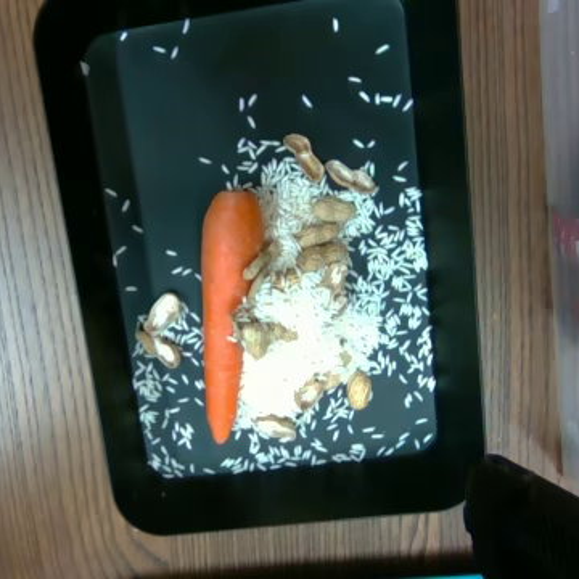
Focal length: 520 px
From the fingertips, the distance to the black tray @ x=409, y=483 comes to 0.239m.
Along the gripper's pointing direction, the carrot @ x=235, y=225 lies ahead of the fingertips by 0.172m.
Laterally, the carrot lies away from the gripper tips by 0.008m to the right.
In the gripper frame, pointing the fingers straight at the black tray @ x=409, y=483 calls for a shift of 0.107m to the right and 0.155m down.
